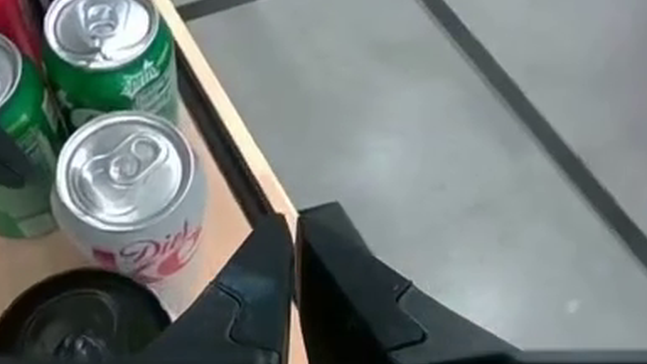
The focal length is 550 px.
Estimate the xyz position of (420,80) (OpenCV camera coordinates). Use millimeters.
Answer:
(288, -312, 1707)

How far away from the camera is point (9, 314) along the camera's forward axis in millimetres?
150

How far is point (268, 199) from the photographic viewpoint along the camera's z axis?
499 mm

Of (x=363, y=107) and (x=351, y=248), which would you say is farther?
(x=363, y=107)

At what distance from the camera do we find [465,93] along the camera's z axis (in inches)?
67.32

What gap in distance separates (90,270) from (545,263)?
1.483 metres

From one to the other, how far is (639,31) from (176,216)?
213.3cm

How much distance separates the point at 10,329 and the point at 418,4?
6.129 ft

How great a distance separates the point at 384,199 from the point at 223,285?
143.5cm

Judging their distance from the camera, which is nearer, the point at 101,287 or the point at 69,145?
the point at 101,287

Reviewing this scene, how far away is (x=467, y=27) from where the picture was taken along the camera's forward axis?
1.841 meters

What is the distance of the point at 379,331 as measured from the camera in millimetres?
66

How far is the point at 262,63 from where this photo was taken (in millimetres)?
1639

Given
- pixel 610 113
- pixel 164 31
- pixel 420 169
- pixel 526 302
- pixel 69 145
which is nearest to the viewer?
pixel 69 145

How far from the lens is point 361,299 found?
0.242 ft

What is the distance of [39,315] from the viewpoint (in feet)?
0.499

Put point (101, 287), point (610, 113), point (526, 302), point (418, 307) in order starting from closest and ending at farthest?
point (418, 307), point (101, 287), point (526, 302), point (610, 113)

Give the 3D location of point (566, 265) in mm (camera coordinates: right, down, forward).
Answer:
(613, 210, 1501)

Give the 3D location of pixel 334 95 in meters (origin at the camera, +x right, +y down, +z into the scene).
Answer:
(0.028, -0.257, 1.626)

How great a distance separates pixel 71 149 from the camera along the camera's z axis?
212 mm

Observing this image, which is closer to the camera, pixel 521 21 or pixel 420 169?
pixel 420 169

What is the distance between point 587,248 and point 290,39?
3.311ft

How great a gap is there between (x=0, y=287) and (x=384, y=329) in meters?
0.299
